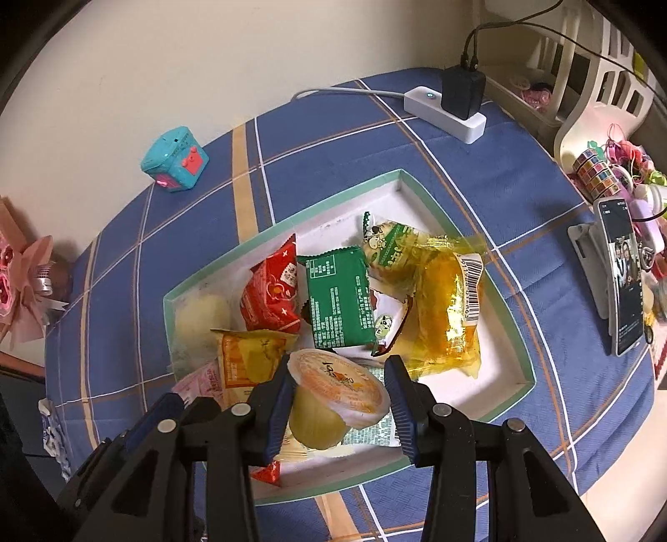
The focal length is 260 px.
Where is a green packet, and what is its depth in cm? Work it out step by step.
Pixel: (337, 275)
Opposite edges: (309, 304), (369, 293)
Size in pixels = sqrt((369 - 309)^2 + (304 - 293)^2) = 61 px
True size: about 4.2 cm
Distance = focal length * true size / size in pixels = 260 * 4.2 / 61 = 17.9 cm
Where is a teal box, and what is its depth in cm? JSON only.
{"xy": [174, 160], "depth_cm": 27.9}
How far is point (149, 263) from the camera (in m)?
0.304
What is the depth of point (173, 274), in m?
0.284
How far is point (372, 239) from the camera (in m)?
0.215
